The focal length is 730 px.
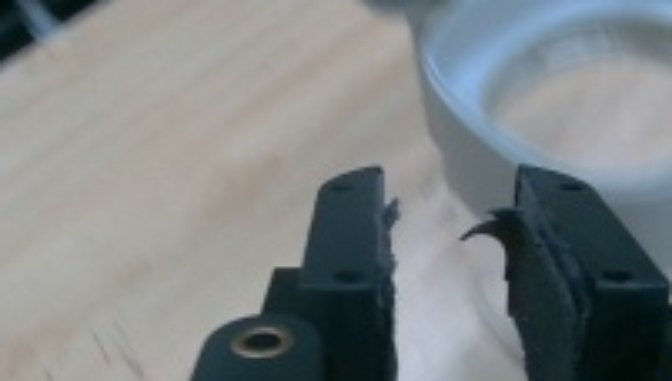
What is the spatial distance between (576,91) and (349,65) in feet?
0.32

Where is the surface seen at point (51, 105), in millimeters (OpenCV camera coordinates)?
(-134, -40, 361)

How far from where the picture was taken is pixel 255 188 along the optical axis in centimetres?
28.9

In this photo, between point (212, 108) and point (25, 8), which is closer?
point (212, 108)

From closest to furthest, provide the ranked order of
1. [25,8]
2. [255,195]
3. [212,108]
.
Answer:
[255,195]
[212,108]
[25,8]

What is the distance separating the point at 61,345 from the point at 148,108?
11.8 cm

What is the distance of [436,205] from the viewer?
0.26m

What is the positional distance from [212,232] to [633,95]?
166mm

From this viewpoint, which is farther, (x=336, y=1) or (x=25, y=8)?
(x=25, y=8)

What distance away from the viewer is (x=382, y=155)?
280mm

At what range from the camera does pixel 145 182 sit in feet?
1.02

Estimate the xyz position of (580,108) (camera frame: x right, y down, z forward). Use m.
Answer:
(0.092, -0.031, 0.268)

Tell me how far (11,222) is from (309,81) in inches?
5.47

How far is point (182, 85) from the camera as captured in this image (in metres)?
0.34

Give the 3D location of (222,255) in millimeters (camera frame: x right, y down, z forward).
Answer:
(-41, 25, 273)

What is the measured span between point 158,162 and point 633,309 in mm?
263

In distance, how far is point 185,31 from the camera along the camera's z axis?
0.37 m

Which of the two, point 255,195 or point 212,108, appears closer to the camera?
point 255,195

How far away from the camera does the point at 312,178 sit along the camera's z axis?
0.931 feet

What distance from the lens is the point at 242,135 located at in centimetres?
31.0

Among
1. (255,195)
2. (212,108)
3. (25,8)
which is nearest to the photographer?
(255,195)

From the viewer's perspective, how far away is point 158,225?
292 mm

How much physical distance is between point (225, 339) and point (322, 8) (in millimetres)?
289
